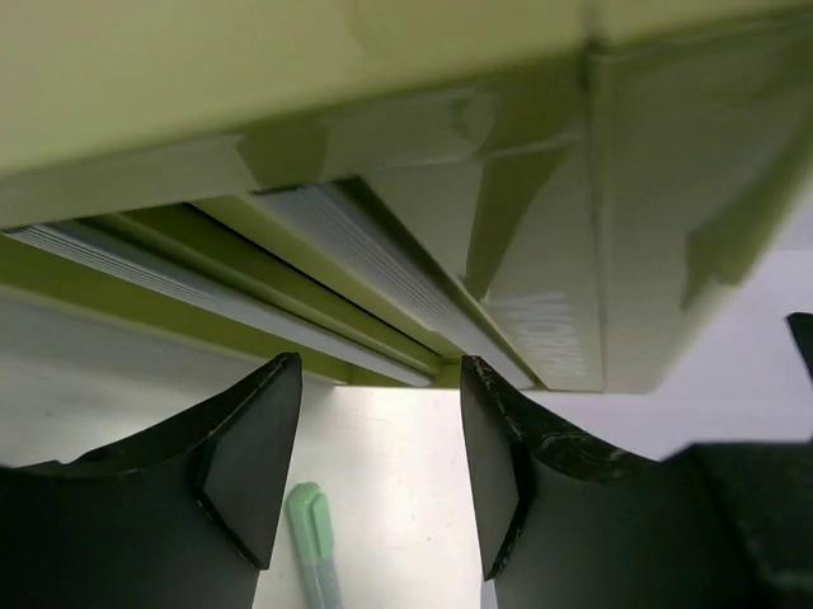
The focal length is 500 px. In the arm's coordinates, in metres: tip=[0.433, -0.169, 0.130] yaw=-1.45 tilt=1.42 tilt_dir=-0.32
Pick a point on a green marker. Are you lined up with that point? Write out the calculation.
Green marker: pixel (309, 514)
Going straight down, the gripper lands at: (101, 375)
Gap right in the picture ~ 0.141 m
Gap up in the picture ~ -0.070 m
Picture right, in the arm's axes = (cos(yaw), sin(yaw)) = (cos(-1.45), sin(-1.45)) = (0.121, -0.993)
Picture up, in the arm's axes = (-sin(yaw), cos(yaw)) = (0.993, 0.121)
Move = gap right * picture right + gap up * picture up = 0.141 * (0.121, -0.993) + (-0.070) * (0.993, 0.121) = (-0.052, -0.148) m
Goal = tip + move = (0.433, -0.169) + (-0.052, -0.148) = (0.381, -0.317) m
Distance to move = sqrt((-0.052)**2 + (-0.148)**2) = 0.157 m
Lined up (within 0.02 m)? 0.157 >= 0.02, so no
